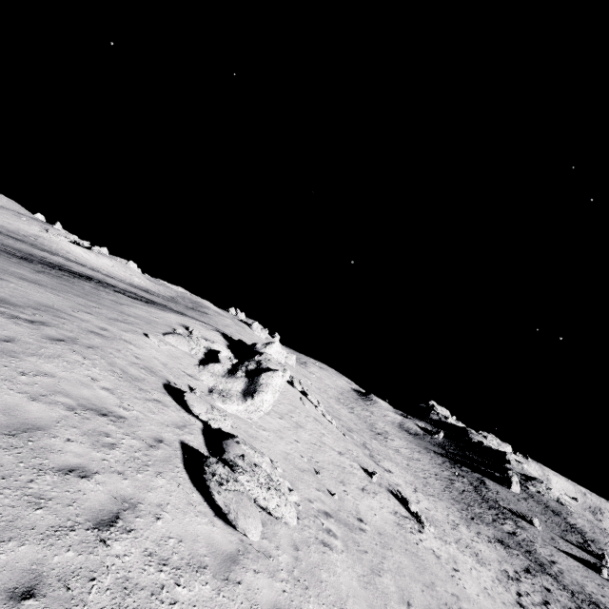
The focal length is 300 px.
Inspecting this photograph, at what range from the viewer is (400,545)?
43.9 feet

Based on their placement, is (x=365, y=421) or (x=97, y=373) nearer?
(x=97, y=373)

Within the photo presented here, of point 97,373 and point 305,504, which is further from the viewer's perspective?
point 305,504

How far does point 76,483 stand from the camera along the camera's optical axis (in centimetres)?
473

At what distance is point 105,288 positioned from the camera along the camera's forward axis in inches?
745

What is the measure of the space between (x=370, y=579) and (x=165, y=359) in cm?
1018

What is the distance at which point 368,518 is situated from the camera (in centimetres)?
1378

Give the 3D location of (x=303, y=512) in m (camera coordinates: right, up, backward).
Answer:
(-0.04, -6.49, -9.51)

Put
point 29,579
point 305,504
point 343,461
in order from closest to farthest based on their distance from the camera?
point 29,579, point 305,504, point 343,461

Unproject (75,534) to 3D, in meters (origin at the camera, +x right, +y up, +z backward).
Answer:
(-3.01, -3.02, -4.00)

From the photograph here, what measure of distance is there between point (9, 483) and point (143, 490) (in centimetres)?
196

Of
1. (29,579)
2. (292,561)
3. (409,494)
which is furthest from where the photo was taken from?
(409,494)

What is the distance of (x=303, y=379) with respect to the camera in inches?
2231

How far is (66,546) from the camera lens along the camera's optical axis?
3.79 m

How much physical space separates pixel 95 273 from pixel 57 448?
30.9 meters

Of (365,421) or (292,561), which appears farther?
(365,421)

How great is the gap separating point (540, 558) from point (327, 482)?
36529mm

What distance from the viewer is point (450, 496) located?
4172cm

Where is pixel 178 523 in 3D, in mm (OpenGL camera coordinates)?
(-2211, -3846, -5340)

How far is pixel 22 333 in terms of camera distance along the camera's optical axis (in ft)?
25.1

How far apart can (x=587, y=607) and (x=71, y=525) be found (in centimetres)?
3831

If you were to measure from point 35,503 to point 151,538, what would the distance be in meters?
1.68

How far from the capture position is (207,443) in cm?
880
